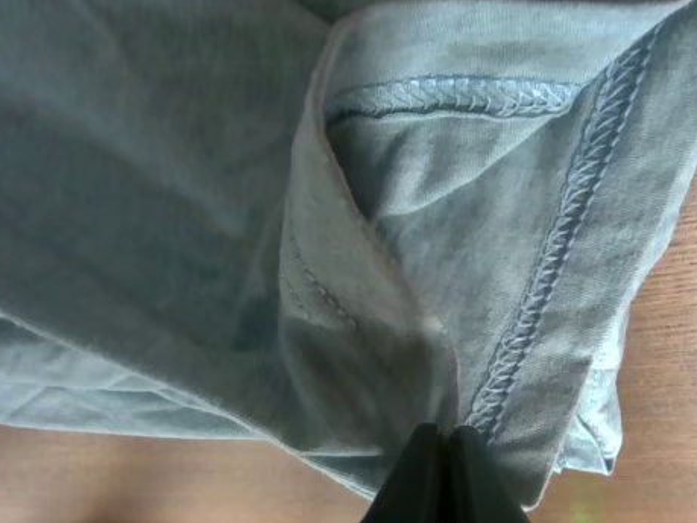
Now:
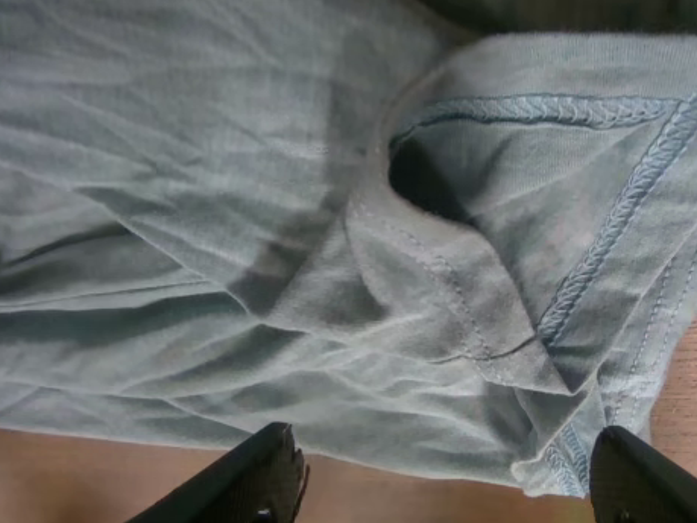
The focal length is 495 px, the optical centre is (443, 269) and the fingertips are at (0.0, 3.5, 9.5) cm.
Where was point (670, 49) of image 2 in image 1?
[564, 18]
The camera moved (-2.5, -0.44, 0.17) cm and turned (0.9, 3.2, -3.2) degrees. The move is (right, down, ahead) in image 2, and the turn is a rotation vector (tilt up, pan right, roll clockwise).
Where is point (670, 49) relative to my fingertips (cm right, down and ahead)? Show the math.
Same point in image 1: (564, 18)
Lens distortion: small
Corrected for the turn = (564, 18) rotated by (-0.9, -3.2, 3.2) degrees = (548, 37)
Disparity in x = 548 - 670 = -122 px
Pixels from centre = 548 - 443 = 105 px
Depth = (focal length * move right - pixels from centre * move ahead) / disparity = (495 * (-2.5) - 105 * 0.17) / (-122) = (-1237.5 - 17.85) / (-122) = -1255.35 / (-122) = 10.3 cm
Right of the camera = (x - centre x) * depth / focal length = (670 - 443) * 10.3 / 495 = 4.7 cm
Down from the camera = (y - centre y) * depth / focal length = (49 - 269) * 10.3 / 495 = -4.6 cm
Offset = (right, down, depth) - fingertips = (4.7, -4.6, 10.3) - (0.0, 3.5, 9.5) = (4.7, -8.1, 0.8) cm
Is that point where the fingertips would close? no
